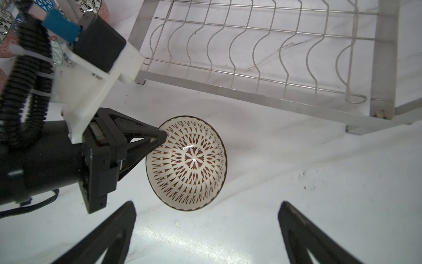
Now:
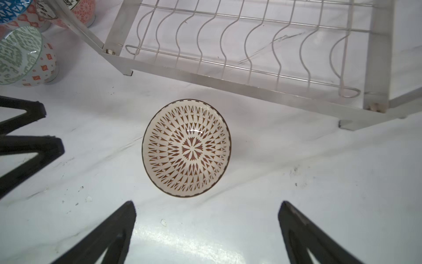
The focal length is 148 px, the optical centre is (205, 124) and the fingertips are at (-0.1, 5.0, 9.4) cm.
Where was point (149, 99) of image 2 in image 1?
[161, 106]
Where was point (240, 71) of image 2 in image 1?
[249, 80]
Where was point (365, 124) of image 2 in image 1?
[372, 129]
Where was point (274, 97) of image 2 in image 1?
[282, 105]
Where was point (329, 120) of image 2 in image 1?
[336, 125]
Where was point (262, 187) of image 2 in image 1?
[271, 190]
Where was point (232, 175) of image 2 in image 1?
[241, 179]
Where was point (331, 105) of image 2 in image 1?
[338, 113]
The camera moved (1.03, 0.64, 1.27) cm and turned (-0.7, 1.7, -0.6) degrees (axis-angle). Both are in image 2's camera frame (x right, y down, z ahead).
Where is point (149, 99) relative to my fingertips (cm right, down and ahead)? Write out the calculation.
In image 1: (161, 106)
Lens distortion: small
Without the rotation = (161, 106) rotated by (0.7, -1.7, 0.6) degrees = (156, 103)
Shift in x = 156 − 149 = 7 px, too small to triangulate
Depth by eye ≈ 27.3 cm
Right of the camera ≈ -10.3 cm
Down from the camera ≈ -4.4 cm
From the fingertips = (right, down, depth) − fingertips = (-10.3, -4.4, 27.3) − (-0.1, 5.0, 9.4) = (-10.2, -9.4, 17.9) cm
Between the fingers? no
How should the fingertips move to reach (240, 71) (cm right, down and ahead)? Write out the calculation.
In image 1: (249, 80)
Lens distortion: small
Without the rotation = (249, 80) rotated by (0.7, -1.7, 0.6) degrees = (245, 79)
Shift in y = 79 − 71 = 8 px, too small to triangulate
Depth by eye ≈ 25.3 cm
Right of the camera ≈ 6.1 cm
Down from the camera ≈ -8.6 cm
From the fingertips = (right, down, depth) − fingertips = (6.1, -8.6, 25.3) − (-0.1, 5.0, 9.4) = (6.2, -13.6, 15.9) cm
Between the fingers? no
